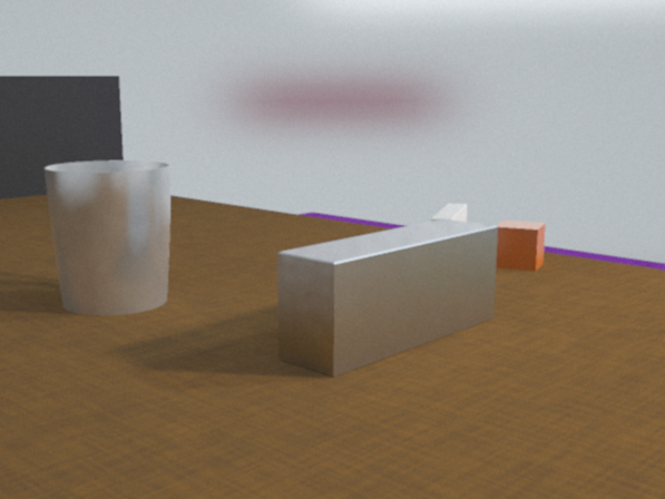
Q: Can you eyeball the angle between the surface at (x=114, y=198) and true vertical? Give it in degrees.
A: 3 degrees
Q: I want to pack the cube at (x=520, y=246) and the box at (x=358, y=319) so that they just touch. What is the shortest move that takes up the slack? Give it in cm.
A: 14.4 centimeters
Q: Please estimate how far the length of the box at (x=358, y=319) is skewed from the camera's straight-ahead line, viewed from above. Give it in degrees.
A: 42 degrees
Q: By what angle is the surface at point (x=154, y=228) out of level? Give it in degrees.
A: 86 degrees
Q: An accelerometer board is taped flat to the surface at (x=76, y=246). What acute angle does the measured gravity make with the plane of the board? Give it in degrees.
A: 4 degrees
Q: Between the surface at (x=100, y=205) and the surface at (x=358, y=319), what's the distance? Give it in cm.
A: 19.9 centimeters
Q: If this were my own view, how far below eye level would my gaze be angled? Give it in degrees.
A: 11 degrees
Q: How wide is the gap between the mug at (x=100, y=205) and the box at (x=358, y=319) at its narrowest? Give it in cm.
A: 13.8 centimeters
